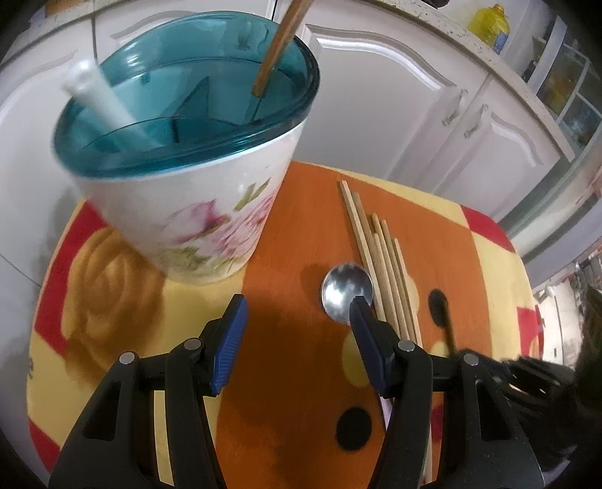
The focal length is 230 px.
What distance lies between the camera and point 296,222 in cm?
19.0

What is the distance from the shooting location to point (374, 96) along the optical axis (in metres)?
0.385

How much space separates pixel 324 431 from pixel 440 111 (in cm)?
57.3

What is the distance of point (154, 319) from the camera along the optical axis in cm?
12.8

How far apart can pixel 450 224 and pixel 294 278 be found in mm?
209

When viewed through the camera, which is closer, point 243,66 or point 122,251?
point 243,66

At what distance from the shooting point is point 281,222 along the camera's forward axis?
18.8cm

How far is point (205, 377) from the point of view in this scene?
63mm

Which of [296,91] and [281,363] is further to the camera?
[281,363]

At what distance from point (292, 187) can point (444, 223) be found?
0.184 m

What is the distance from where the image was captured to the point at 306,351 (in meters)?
0.140

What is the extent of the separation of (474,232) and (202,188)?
0.323 meters

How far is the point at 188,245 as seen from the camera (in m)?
0.090

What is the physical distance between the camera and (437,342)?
160 millimetres

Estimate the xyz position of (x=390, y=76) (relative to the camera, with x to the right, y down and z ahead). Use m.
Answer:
(0.182, -0.332, 0.338)

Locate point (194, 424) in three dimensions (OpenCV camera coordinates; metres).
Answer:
(-0.027, 0.046, 0.042)

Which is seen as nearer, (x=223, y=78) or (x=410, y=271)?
(x=223, y=78)

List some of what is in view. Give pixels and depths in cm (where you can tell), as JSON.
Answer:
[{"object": "floral utensil holder", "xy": [211, 210], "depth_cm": 7.5}, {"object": "white handle", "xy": [101, 101]}, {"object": "yellow bottle", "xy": [489, 26]}, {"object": "chopsticks", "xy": [383, 256], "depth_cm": 18.8}, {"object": "spoon", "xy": [346, 289], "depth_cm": 15.2}, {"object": "wooden stick", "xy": [278, 49], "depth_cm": 8.4}]
